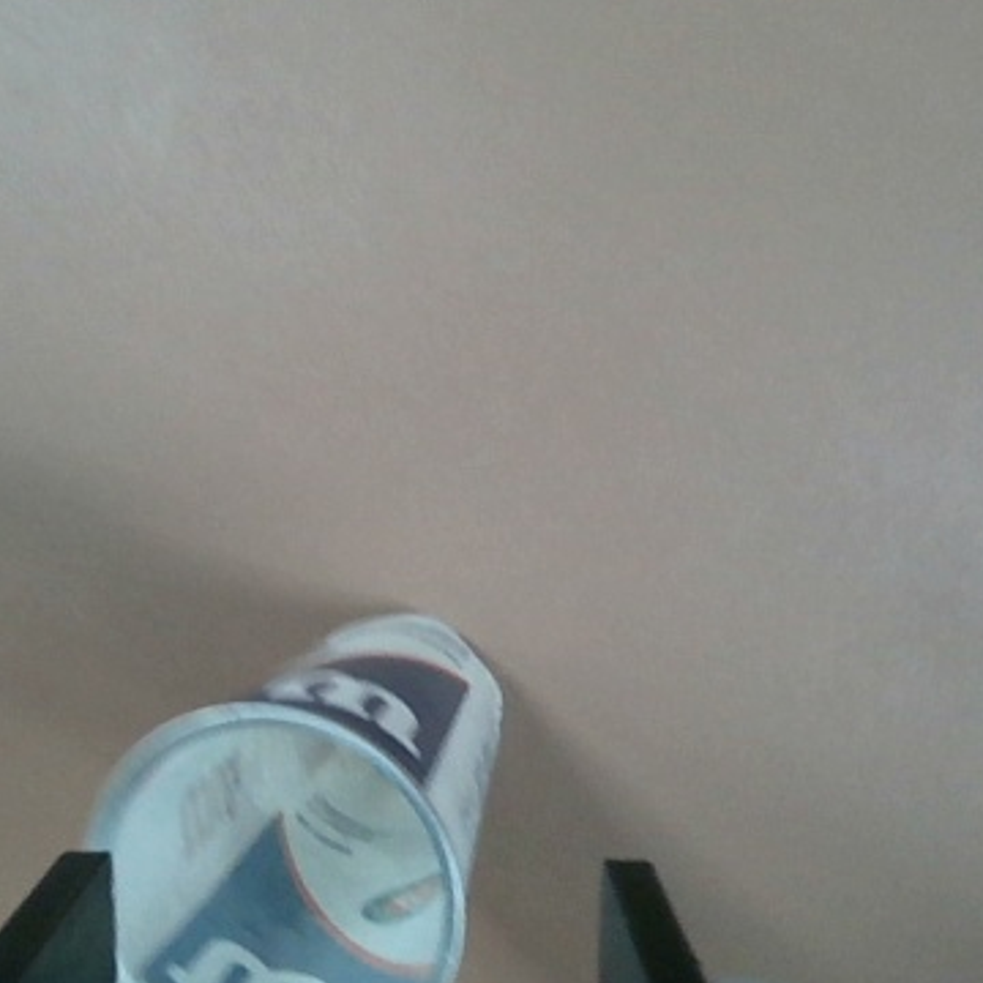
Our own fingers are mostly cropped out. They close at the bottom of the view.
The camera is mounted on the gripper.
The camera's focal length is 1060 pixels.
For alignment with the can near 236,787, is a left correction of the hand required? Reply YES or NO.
YES
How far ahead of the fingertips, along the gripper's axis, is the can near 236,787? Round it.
The approach depth from the fingertips to the can near 236,787 is about 5 centimetres.
